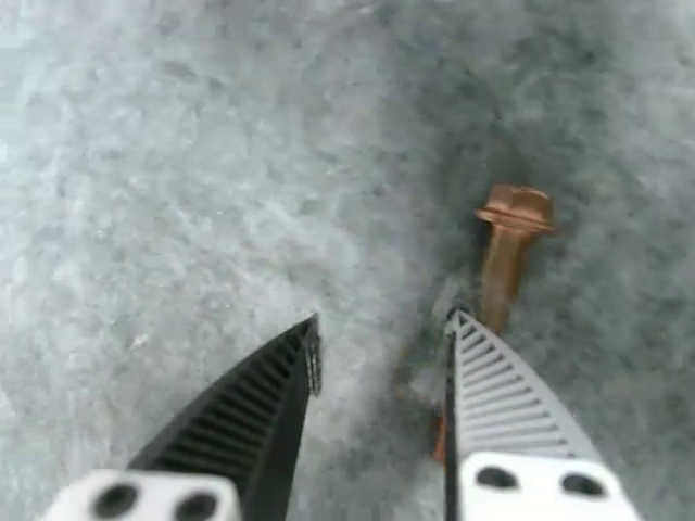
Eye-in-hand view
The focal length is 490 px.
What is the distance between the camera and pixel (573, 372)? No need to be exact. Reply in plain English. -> Relative to the camera, pixel (573, 372) sits at a depth of 13 centimetres.
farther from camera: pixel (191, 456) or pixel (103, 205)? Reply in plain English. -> Checking pixel (191, 456) against pixel (103, 205), the farther from the camera turns out to be pixel (103, 205).
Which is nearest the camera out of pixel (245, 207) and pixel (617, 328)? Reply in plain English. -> Of pixel (245, 207) and pixel (617, 328), the camera is closer to pixel (617, 328).
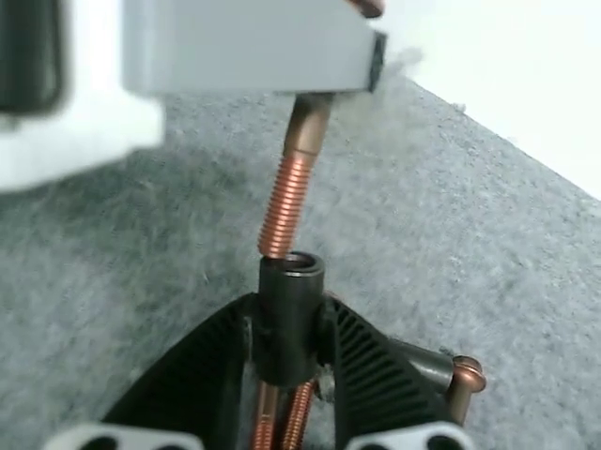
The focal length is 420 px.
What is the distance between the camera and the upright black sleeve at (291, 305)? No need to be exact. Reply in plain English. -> Relative to the camera, the upright black sleeve at (291, 305) sits at a depth of 12 centimetres.
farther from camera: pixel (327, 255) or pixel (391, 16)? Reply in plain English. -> Checking pixel (327, 255) against pixel (391, 16), the farther from the camera turns out to be pixel (391, 16).
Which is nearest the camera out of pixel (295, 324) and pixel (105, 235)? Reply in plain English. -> Of pixel (295, 324) and pixel (105, 235), the camera is closer to pixel (295, 324).
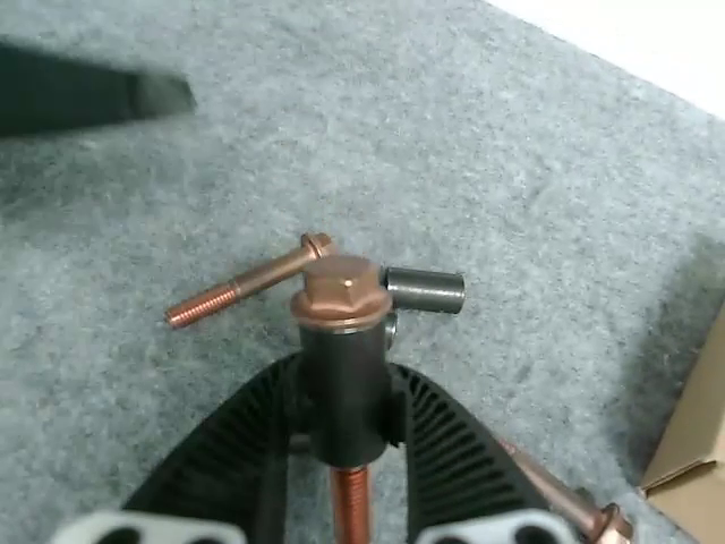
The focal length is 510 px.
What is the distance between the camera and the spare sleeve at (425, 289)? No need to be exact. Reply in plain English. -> Relative to the camera, the spare sleeve at (425, 289) sits at a depth of 22 centimetres.
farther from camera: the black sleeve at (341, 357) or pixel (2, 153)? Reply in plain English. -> Checking the black sleeve at (341, 357) against pixel (2, 153), the farther from the camera turns out to be pixel (2, 153).
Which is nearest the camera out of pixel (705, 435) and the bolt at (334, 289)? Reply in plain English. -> Of pixel (705, 435) and the bolt at (334, 289), the camera is closer to the bolt at (334, 289).
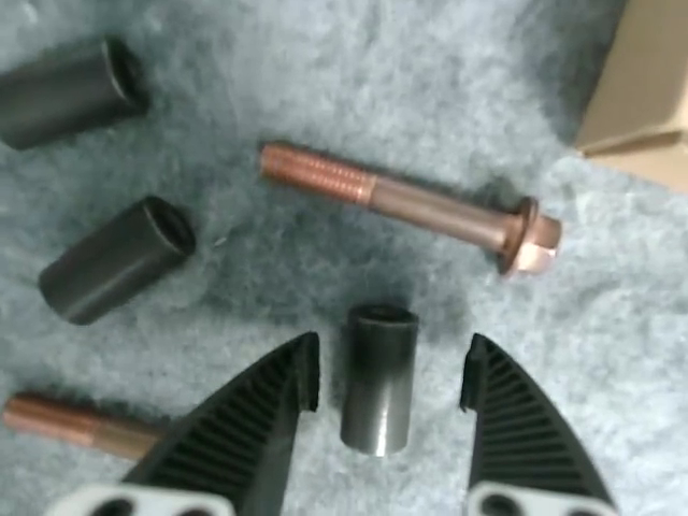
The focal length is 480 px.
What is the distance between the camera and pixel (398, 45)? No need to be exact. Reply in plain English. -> Relative to the camera, pixel (398, 45) sits at a depth of 12 centimetres.
